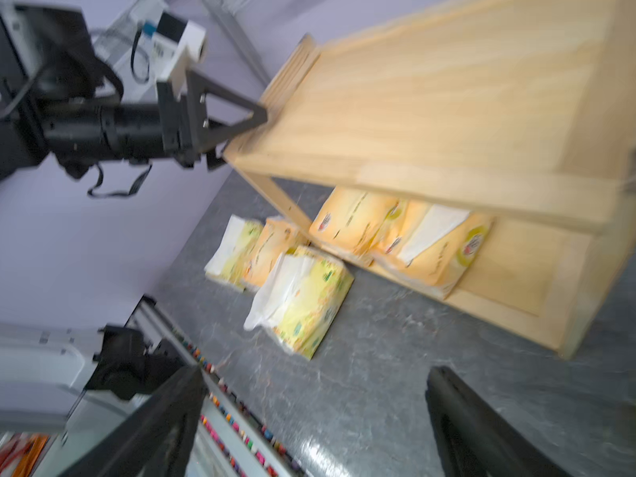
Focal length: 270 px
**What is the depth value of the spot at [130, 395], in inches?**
16.2 in

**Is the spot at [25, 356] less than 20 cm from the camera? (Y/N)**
N

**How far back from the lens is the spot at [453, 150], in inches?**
5.8 in

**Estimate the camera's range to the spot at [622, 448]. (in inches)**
8.2 in

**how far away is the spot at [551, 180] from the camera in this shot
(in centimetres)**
11.3 cm

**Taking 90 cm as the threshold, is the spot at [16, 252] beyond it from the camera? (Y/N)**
N

